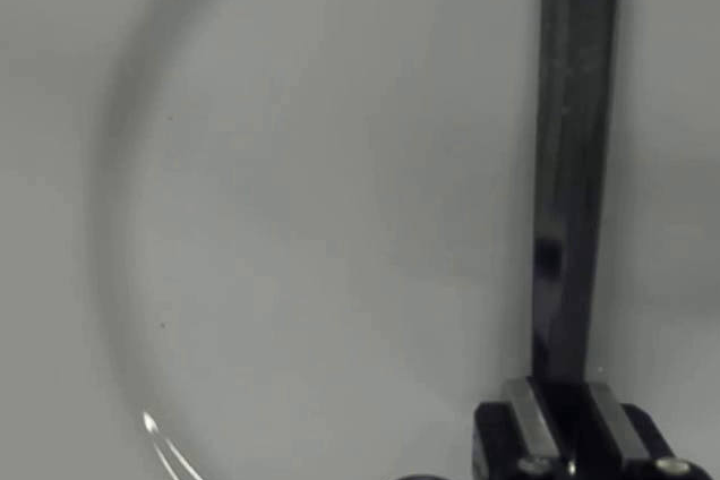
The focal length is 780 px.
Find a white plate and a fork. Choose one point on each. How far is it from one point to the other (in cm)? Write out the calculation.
White plate: pixel (373, 215), depth ~ 17.5 cm
Fork: pixel (568, 159), depth ~ 15.8 cm
Gap in the image plane ~ 4.2 cm
Depth gap = 17.5 - 15.8 = 1.7 cm
Total distance = sqrt(gap in the image plane**2 + depth gap**2) = sqrt(4.2**2 + 1.7**2) = 4.5 cm
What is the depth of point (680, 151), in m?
0.159
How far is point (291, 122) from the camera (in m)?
0.174
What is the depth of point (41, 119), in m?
0.173
